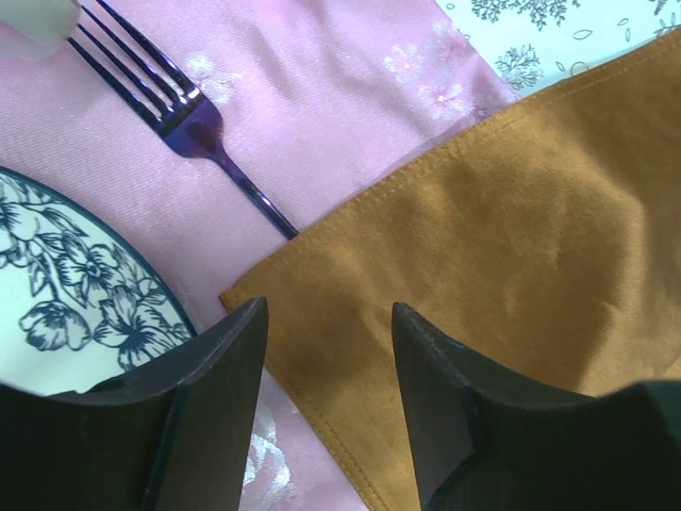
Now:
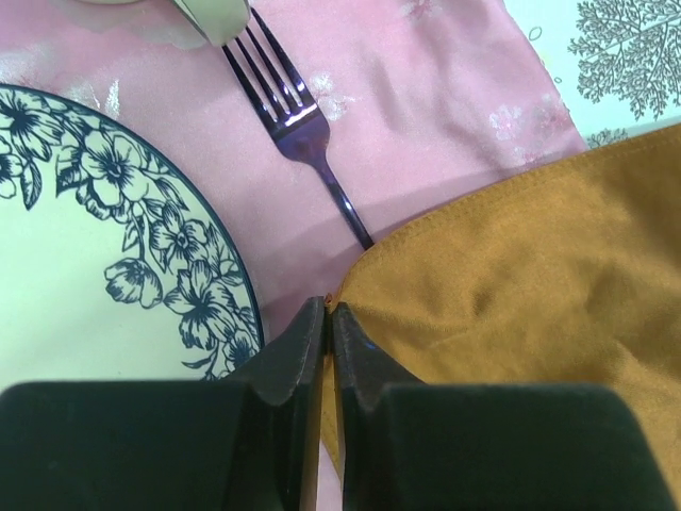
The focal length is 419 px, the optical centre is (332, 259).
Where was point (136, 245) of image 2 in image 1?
[46, 286]
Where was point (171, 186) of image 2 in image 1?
[61, 215]
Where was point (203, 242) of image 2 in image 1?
[115, 266]
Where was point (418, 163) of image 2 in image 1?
[324, 128]
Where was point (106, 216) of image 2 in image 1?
[4, 263]
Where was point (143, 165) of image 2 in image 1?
[22, 199]
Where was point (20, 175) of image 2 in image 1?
out of view
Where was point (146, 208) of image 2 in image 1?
[44, 244]
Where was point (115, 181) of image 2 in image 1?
[1, 223]
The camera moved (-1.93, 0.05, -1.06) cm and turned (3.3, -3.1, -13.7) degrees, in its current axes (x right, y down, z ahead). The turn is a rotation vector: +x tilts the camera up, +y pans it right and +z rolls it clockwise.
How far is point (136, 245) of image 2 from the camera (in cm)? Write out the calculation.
Match in image 1: (46, 286)
Lens distortion: small
Corrected for the turn = (46, 286) rotated by (-3.3, 3.1, 13.7) degrees = (77, 245)
Parallax in x = 77 - 136 = -59 px
Pixels from centre = 77 - 332 = -255 px
Depth = (focal length · move right - pixels from centre · move ahead) / parallax = (419 · (-1.93) - (-255) · (-1.06)) / (-59) = (-808.67 - 270.3) / (-59) = -1078.97 / (-59) = 18.3 cm
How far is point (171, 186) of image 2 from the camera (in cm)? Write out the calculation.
Match in image 1: (61, 215)
Lens distortion: small
Corrected for the turn = (61, 215) rotated by (-3.3, 3.1, 13.7) degrees = (108, 182)
Parallax in x = 108 - 171 = -63 px
Pixels from centre = 108 - 332 = -224 px
Depth = (focal length · move right - pixels from centre · move ahead) / parallax = (419 · (-1.93) - (-224) · (-1.06)) / (-63) = (-808.67 - 237.44) / (-63) = -1046.11 / (-63) = 16.6 cm
